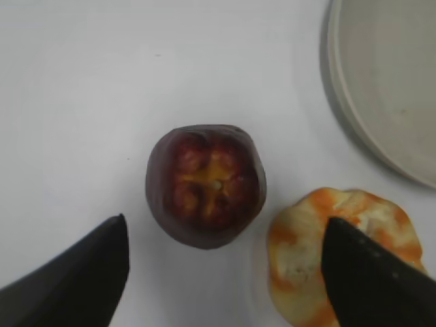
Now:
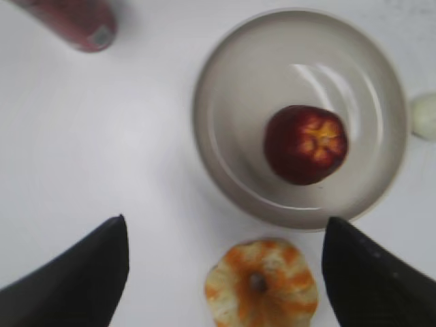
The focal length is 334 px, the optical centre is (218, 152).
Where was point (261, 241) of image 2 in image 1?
[363, 192]
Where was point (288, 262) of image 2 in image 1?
[400, 225]
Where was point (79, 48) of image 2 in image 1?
out of view
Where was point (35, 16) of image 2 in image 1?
out of view
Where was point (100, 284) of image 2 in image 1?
on the gripper
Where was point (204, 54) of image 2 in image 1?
out of view
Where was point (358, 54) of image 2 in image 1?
out of view
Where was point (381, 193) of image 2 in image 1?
out of view
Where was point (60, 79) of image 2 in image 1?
out of view
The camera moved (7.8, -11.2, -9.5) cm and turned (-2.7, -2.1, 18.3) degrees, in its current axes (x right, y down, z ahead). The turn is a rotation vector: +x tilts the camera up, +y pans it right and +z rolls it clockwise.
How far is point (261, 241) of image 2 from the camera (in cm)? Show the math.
In image 1: (363, 192)
Lens distortion: small
Corrected for the turn = (363, 192) rotated by (2.7, 2.1, -18.3) degrees = (380, 127)
Shift in x = 380 - 261 = 119 px
Pixels from centre = 380 - 218 = 162 px
Depth = (focal length * move right - pixels from centre * move ahead) / shift = (334 * 7.8 - 162 * (-9.5)) / 119 = (2605.2 - (-1539)) / 119 = 4144.2 / 119 = 34.8 cm
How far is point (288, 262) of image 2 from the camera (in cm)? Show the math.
In image 1: (400, 225)
Lens distortion: small
Corrected for the turn = (400, 225) rotated by (2.7, 2.1, -18.3) degrees = (427, 147)
Shift in x = 427 - 288 = 139 px
Pixels from centre = 427 - 218 = 209 px
Depth = (focal length * move right - pixels from centre * move ahead) / shift = (334 * 7.8 - 209 * (-9.5)) / 139 = (2605.2 - (-1985.5)) / 139 = 4590.7 / 139 = 33.0 cm
